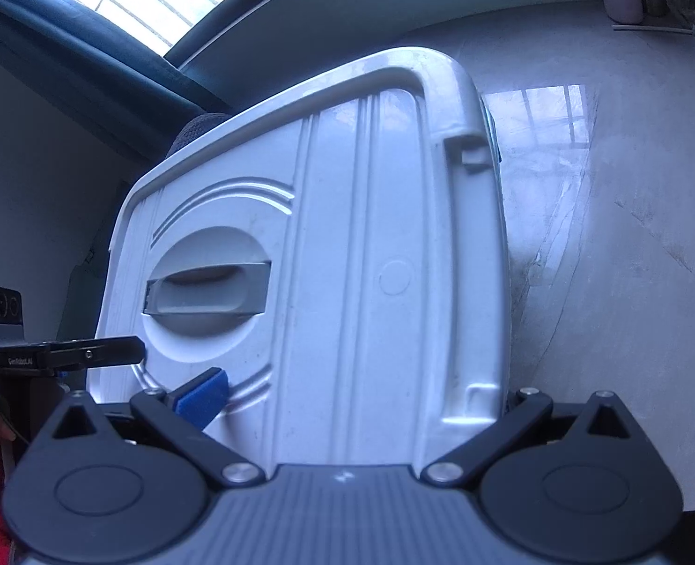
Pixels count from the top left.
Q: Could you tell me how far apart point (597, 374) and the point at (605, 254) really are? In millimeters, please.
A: 98 millimetres
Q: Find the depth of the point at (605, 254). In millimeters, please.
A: 228 millimetres
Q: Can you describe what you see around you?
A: A large white plastic lid with raised ridges and a recessed handle fills most of my view, with my dark gripper at the bottom. Beyond it is a shiny grey floor reflecting a window, and there is a blue curtain at the upper left. Another dark device reaches in from the left side.
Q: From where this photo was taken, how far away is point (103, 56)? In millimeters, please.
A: 660 millimetres
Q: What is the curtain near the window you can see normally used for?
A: It is normally used to block light and give privacy at a window.
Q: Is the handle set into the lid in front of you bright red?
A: No, the handle on the lid is grey.
